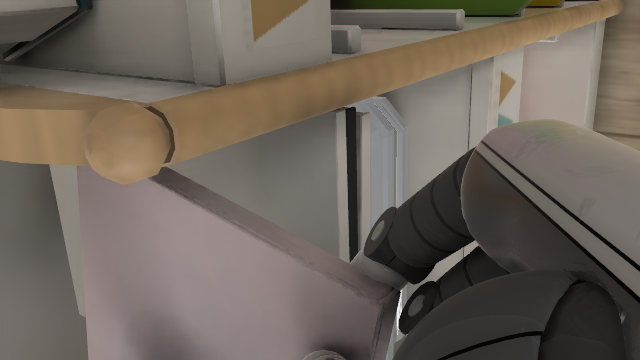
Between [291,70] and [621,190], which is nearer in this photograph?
[621,190]

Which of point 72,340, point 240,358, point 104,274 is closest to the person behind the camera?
point 240,358

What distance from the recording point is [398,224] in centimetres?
20.7

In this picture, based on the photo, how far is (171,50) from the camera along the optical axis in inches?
8.52

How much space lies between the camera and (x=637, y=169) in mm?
111

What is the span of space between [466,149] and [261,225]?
23.7cm

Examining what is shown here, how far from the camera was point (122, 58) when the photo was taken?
0.23 m

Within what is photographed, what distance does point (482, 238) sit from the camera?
0.15 metres

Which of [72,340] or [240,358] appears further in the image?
[72,340]

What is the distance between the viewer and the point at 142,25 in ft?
0.73

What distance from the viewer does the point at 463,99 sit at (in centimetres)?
42.8

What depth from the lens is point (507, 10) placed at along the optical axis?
456 mm

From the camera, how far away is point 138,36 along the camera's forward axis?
225 millimetres

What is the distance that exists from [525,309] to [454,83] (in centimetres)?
34.7

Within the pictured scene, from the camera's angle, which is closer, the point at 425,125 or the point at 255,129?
the point at 255,129

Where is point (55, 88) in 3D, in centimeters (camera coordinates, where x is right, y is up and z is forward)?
(-10.0, 3.5, 22.0)

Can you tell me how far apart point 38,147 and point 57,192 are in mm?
419

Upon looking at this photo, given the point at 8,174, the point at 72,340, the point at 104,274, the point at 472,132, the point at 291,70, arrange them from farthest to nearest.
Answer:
the point at 72,340 > the point at 8,174 > the point at 472,132 > the point at 104,274 > the point at 291,70

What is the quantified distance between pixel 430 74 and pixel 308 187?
0.11 meters

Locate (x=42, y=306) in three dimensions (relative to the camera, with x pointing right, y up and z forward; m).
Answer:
(-0.313, -0.143, 0.657)

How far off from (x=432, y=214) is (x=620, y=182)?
0.09 meters

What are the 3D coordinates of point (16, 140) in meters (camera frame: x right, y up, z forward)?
(-0.098, 0.013, 0.189)

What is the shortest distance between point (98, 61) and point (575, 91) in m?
0.59
